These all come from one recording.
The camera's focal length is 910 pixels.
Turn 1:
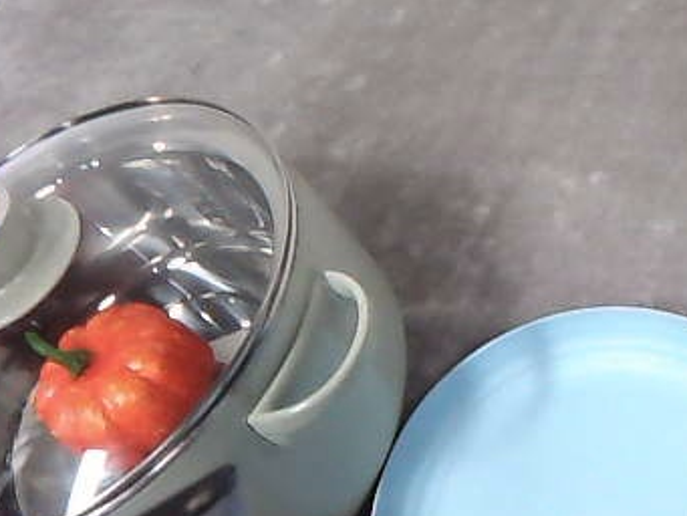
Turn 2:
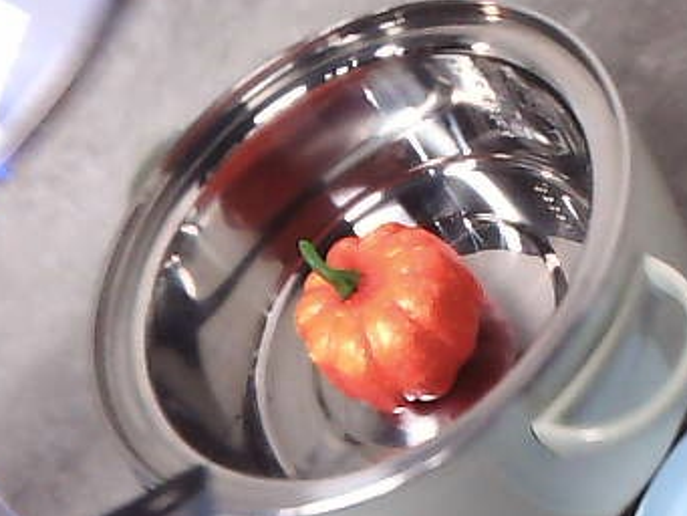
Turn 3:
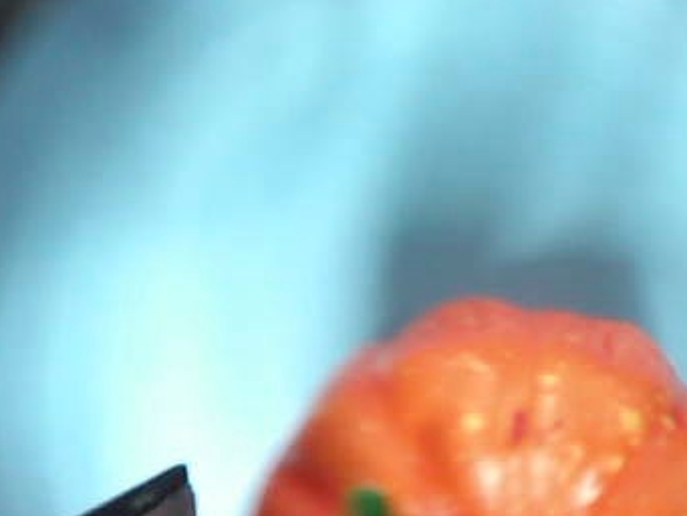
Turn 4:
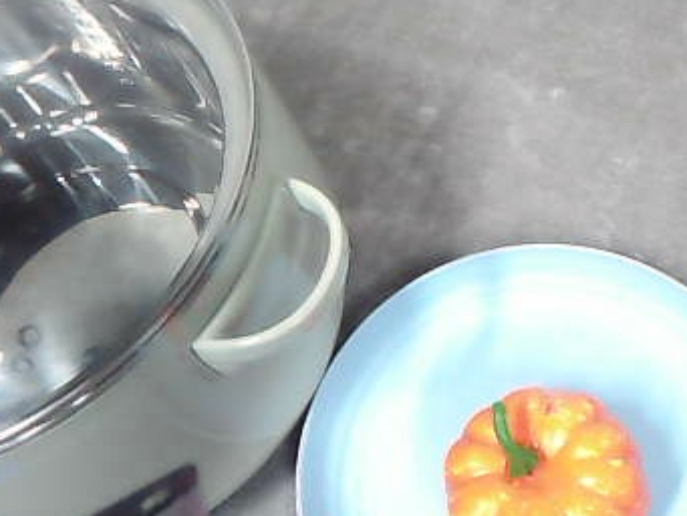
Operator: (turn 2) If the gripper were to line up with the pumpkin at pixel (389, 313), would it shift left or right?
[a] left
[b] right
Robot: [a]
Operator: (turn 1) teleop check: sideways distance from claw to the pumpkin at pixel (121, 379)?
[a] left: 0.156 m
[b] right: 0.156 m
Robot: [a]
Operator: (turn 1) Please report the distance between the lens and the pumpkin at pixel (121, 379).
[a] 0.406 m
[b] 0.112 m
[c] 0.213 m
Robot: [a]
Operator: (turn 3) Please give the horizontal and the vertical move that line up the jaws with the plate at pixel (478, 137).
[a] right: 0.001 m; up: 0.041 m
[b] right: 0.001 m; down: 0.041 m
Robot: [a]
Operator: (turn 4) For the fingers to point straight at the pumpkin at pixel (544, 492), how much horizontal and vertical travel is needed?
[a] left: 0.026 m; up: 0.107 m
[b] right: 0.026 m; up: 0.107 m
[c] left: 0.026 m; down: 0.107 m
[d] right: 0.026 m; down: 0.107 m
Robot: [d]
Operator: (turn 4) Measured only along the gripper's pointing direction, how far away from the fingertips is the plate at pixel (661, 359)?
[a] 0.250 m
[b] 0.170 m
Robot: [a]
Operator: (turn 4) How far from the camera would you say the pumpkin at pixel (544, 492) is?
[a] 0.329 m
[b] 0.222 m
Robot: [a]
